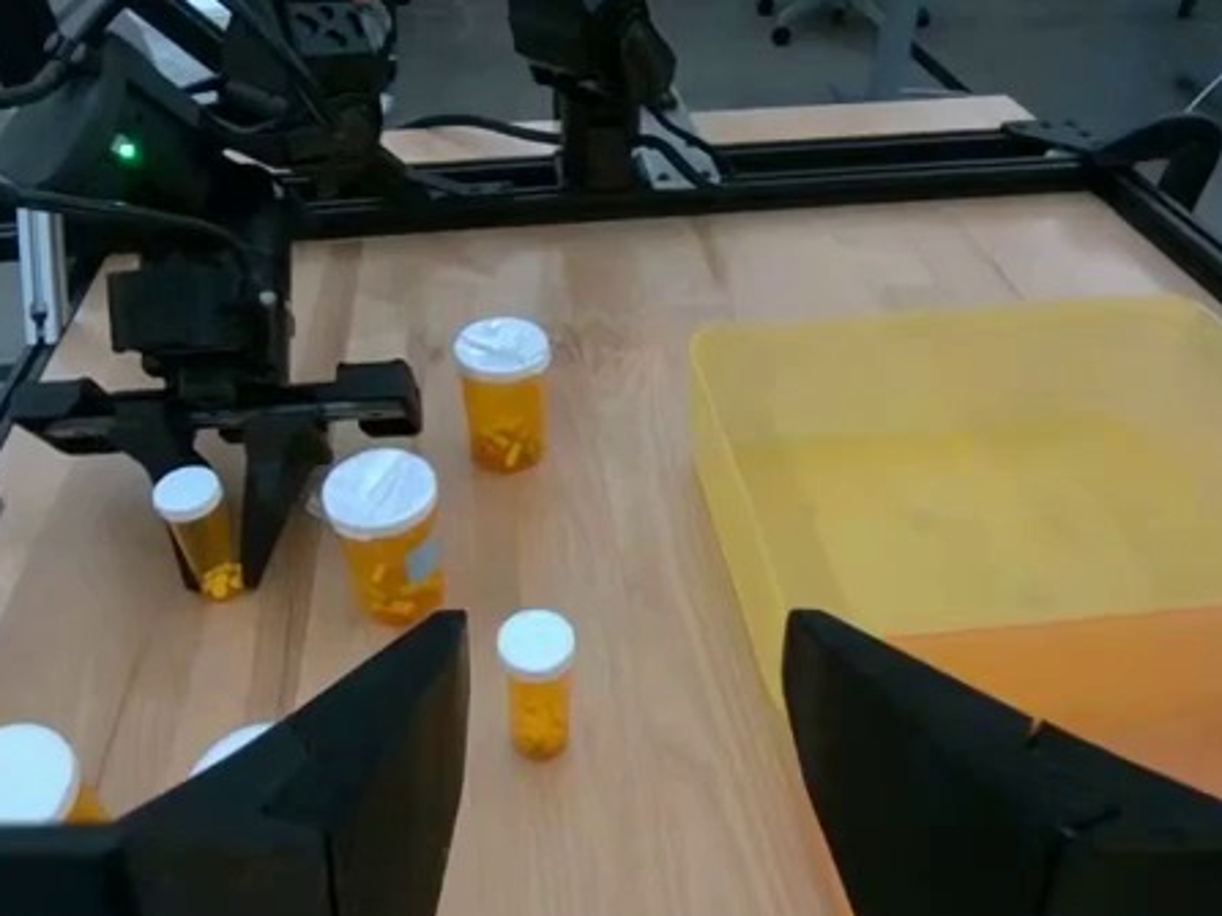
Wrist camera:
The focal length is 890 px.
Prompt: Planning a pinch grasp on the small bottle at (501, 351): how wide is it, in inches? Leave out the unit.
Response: 1.5

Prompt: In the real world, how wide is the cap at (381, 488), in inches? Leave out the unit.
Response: 1.8

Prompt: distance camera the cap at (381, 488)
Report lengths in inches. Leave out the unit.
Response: 13.9

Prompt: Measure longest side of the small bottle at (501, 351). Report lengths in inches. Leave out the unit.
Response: 3.0

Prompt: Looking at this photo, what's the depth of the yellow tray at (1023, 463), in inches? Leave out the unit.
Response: 17.5

